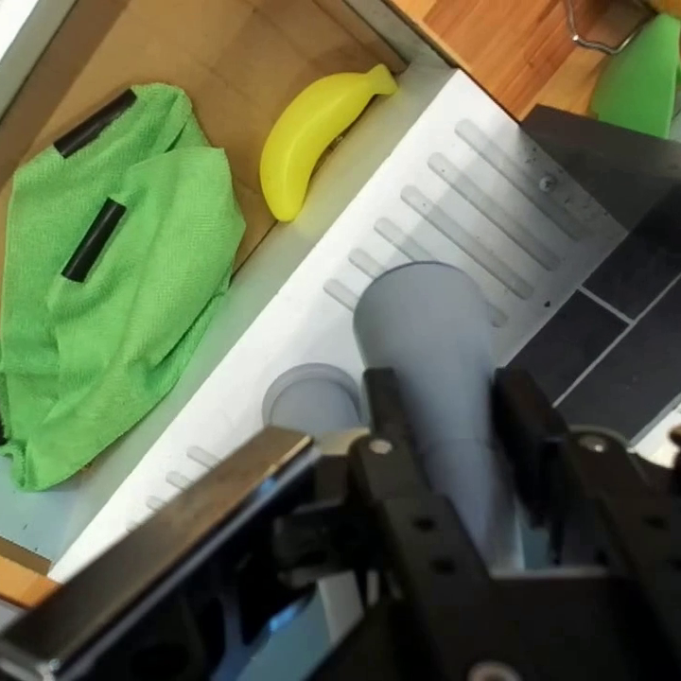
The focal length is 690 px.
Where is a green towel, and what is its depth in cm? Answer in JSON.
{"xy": [120, 292], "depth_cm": 37.1}
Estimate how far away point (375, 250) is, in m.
0.32
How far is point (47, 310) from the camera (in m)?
0.38
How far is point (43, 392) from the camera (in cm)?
40.2
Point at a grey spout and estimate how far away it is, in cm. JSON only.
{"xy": [427, 317], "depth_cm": 17.2}
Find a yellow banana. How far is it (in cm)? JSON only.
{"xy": [311, 141], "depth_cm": 37.1}
